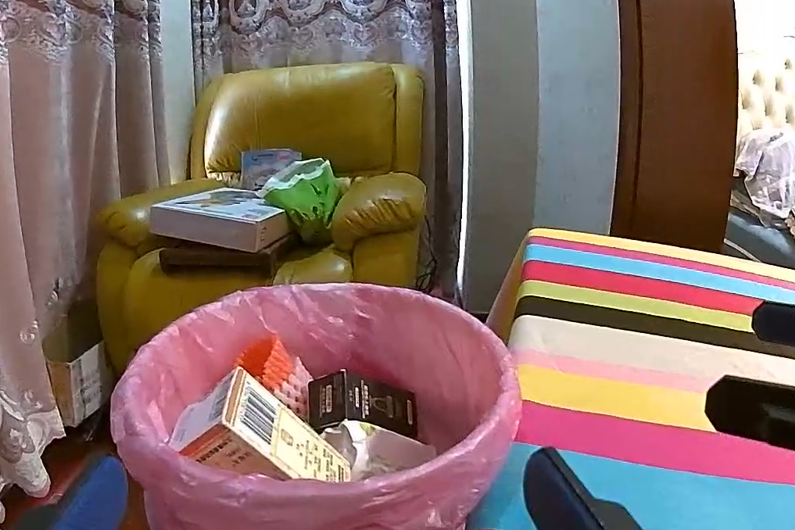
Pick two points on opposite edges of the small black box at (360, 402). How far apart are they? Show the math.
Real size ≈ 8.6 cm
Edges: (307, 399), (415, 406)
Size in the image = sqrt((415 - 307)^2 + (406 - 399)^2) = 108 px
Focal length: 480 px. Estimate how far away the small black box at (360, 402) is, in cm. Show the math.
Depth = focal length * real size / size in the image = 480 * 8.6 / 108 = 38.2 cm
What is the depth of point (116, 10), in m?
1.24
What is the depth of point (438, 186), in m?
1.86
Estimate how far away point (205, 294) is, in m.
1.12
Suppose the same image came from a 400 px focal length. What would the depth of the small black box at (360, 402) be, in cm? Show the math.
Depth = focal length * real size / size in the image = 400 * 8.6 / 108 = 31.9 cm
